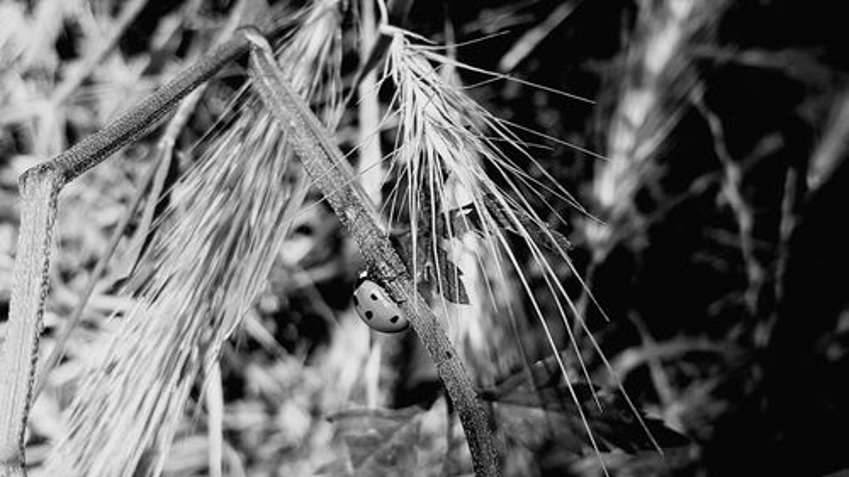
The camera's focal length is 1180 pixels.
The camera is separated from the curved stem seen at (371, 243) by 11 centimeters.
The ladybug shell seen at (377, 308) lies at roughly 12 centimeters from the camera.
